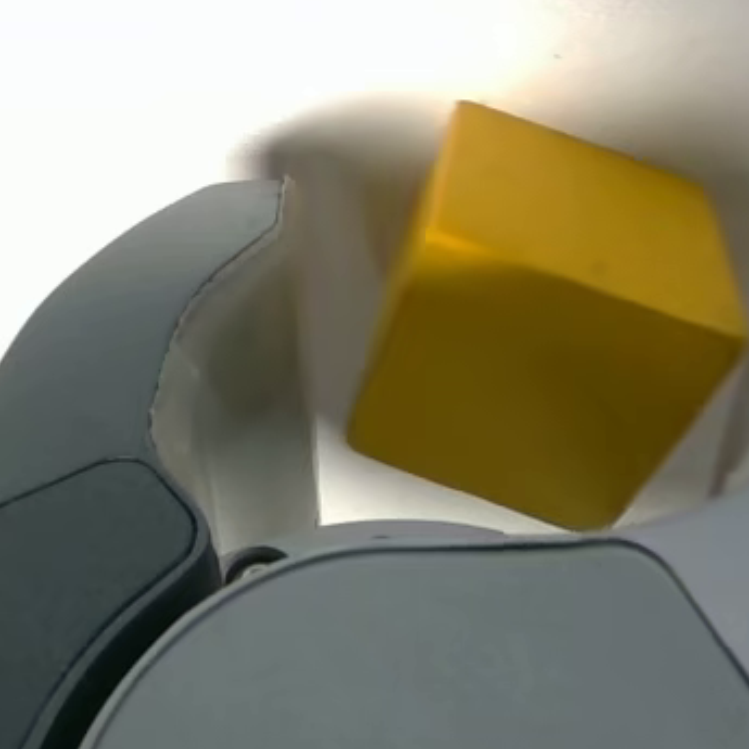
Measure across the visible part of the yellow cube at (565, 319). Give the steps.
True span ≈ 5.4 cm
Opposite edges: (499, 503), (624, 158)
Span in pixels = √((624 - 499)² + (503 - 158)²) = 367 px
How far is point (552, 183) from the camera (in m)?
0.12
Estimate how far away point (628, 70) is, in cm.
12.3
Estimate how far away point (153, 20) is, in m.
0.14
